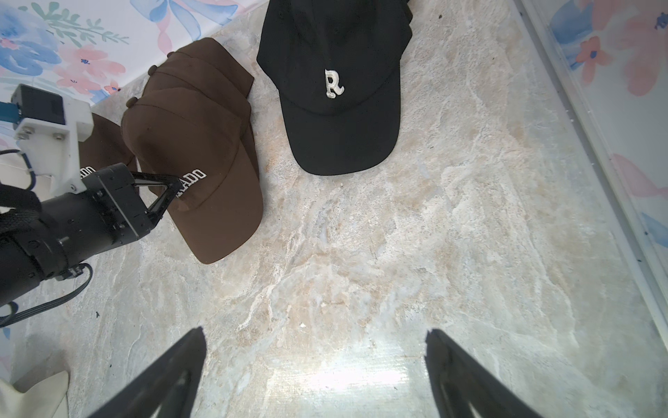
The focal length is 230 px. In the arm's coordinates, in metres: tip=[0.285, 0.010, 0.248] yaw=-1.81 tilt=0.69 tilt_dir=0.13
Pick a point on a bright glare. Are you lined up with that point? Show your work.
Bright glare: pixel (343, 376)
Where the gripper would land if lowered straight down: (370, 279)
Gap right in the picture ≈ -0.040 m
Gap up in the picture ≈ -0.120 m
Picture right, in the arm's axes = (cos(yaw), sin(yaw)) = (cos(-1.81), sin(-1.81)) = (-0.237, -0.972)
Picture up, in the arm's axes = (-sin(yaw), cos(yaw)) = (0.972, -0.237)
Move = gap right × picture right + gap up × picture up = -0.040 × (-0.237, -0.972) + (-0.120) × (0.972, -0.237) = (-0.107, 0.067) m
New position = tip + move = (0.285, 0.010) + (-0.107, 0.067) = (0.178, 0.077) m
Length of the move = √((-0.107)² + 0.067²) = 0.126 m
Lined up (within 0.02 m)? 0.126 ≥ 0.02, so no
